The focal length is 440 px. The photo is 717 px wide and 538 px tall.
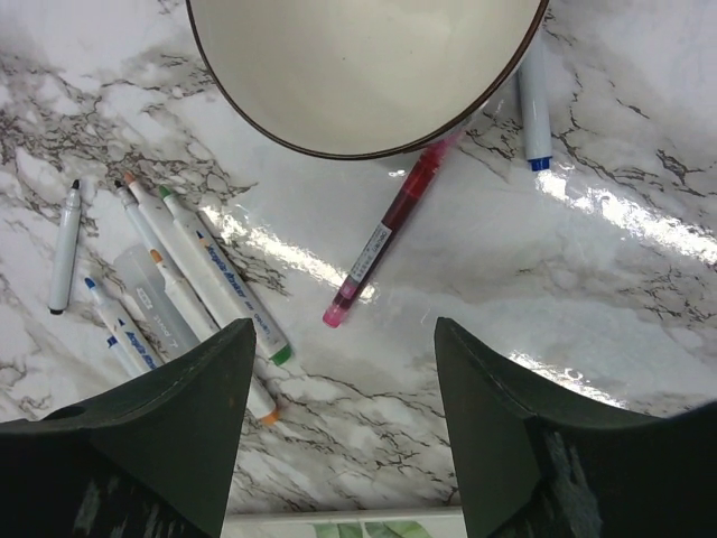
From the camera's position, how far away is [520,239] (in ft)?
0.627

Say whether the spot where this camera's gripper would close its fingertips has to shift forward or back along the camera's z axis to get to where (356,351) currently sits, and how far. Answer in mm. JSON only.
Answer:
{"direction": "forward", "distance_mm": 78}

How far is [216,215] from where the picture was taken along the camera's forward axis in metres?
0.230

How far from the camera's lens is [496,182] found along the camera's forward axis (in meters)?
0.188

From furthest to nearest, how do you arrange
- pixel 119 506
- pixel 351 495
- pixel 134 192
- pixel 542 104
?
1. pixel 351 495
2. pixel 134 192
3. pixel 542 104
4. pixel 119 506

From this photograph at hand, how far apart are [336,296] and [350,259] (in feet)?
0.063

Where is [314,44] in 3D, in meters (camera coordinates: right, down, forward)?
(-0.020, -0.097, 0.187)

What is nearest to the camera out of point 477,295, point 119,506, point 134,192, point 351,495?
point 119,506

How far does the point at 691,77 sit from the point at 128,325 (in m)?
0.297

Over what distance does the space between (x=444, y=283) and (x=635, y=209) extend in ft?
0.275

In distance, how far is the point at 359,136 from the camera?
15.1 centimetres

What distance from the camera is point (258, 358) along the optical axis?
245 millimetres

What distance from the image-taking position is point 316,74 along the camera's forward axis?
18.6 cm

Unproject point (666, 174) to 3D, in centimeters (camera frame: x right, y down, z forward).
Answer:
(11.9, -3.8, 17.0)

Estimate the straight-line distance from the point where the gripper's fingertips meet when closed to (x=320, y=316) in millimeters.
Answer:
80

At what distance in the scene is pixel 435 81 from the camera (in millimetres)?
178

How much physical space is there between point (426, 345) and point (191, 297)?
4.83 inches

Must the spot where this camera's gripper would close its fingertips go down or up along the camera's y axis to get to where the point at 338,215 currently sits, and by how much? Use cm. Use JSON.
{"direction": "up", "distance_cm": 4.6}

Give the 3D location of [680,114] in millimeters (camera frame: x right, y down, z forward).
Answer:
(120, -59, 164)

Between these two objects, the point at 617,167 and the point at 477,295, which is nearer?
the point at 617,167

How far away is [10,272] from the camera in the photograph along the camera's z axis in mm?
283

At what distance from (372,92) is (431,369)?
0.432 feet

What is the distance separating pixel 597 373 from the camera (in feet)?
0.644

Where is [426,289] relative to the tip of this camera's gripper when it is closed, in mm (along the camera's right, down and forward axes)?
(37, -11, 59)

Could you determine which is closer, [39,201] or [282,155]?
[282,155]

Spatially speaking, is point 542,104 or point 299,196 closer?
point 542,104

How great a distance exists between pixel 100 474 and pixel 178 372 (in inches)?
1.46
